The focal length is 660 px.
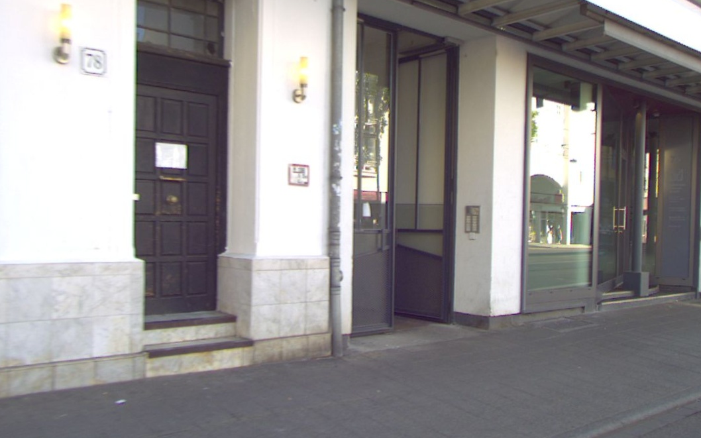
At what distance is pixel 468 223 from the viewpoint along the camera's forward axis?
864 centimetres

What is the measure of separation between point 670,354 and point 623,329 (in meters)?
1.02

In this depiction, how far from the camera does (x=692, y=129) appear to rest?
41.5ft

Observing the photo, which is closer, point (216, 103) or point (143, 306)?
point (143, 306)

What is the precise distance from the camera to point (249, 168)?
6125mm

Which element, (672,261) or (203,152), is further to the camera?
(672,261)

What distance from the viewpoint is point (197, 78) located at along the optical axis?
6153mm

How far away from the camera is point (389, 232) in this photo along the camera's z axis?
958 cm

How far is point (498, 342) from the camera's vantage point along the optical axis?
298 inches

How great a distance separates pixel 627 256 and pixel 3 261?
11.5 meters

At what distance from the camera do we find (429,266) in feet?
29.8

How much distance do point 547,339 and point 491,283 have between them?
3.22ft

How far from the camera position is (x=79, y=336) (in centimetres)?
488

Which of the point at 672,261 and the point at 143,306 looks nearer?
the point at 143,306

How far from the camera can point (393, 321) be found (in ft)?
28.4

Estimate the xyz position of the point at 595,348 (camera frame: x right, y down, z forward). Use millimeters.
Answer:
(2754, 1410, 7571)

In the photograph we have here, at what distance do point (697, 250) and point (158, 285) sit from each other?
10583mm

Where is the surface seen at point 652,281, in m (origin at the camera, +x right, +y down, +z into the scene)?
(5.65, 1.14, 12.64)

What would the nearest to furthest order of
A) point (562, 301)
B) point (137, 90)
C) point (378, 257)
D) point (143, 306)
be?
1. point (143, 306)
2. point (137, 90)
3. point (378, 257)
4. point (562, 301)

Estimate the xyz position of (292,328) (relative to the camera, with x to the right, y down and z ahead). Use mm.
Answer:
(-557, 996, 6192)

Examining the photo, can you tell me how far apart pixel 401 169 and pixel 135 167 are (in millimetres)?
4640

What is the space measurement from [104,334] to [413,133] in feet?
18.5

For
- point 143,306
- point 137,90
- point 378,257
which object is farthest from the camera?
point 378,257
